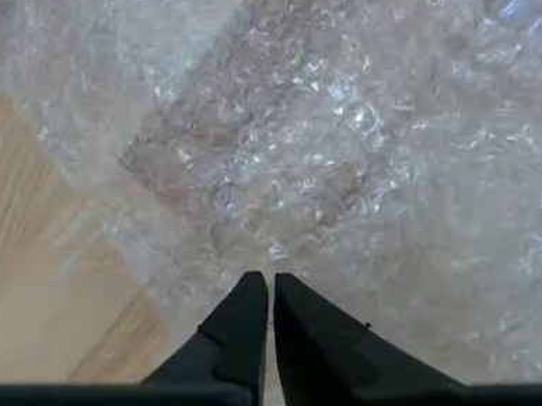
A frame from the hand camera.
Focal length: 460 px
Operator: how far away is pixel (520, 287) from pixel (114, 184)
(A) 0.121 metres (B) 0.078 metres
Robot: (A)
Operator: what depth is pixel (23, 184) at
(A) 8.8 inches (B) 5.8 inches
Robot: (B)
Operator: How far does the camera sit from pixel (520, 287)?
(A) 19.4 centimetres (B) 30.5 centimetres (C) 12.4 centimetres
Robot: (C)
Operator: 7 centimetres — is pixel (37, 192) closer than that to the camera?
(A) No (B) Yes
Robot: (A)
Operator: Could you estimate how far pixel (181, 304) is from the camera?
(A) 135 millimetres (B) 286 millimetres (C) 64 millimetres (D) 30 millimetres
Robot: (A)
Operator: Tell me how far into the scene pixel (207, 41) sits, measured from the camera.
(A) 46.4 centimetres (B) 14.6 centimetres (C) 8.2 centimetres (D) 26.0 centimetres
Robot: (B)
